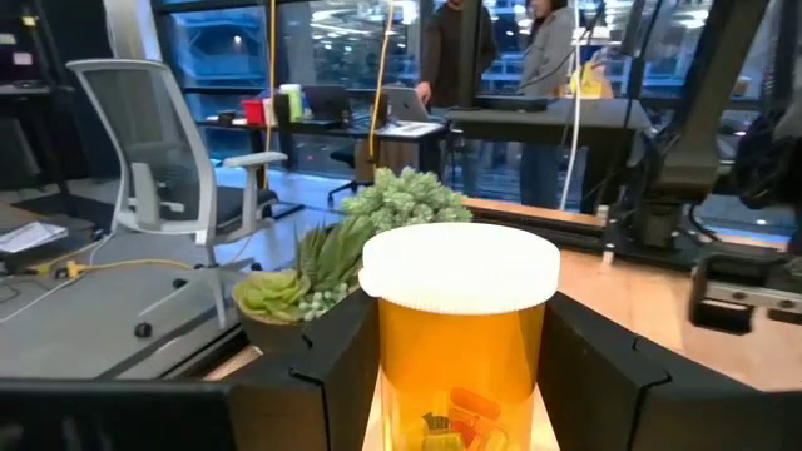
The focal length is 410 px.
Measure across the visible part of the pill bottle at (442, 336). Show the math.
True size ≈ 3.4 cm
Edges: (380, 336), (540, 336)
Apparent size = 540 − 380 = 160 px
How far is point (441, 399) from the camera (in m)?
0.082
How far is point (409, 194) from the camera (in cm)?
42.3
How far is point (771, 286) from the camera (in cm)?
21.7
